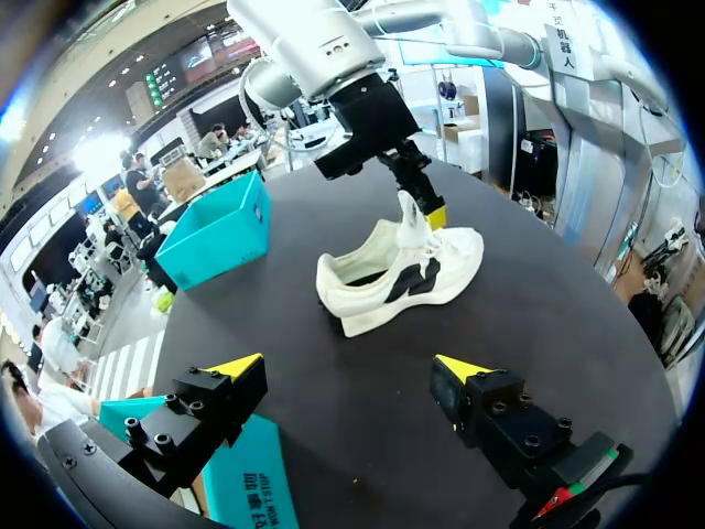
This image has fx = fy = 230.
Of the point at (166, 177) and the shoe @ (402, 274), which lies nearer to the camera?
The shoe @ (402, 274) is nearer.
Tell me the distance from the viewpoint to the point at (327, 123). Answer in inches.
The camera is 85.8 inches from the point at (327, 123).
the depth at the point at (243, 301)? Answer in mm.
459 millimetres from the camera.
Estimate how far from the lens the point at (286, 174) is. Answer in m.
Roughly 1.034 metres.
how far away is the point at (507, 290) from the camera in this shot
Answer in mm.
323 millimetres, roughly.
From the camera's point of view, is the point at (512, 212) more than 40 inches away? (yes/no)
No.
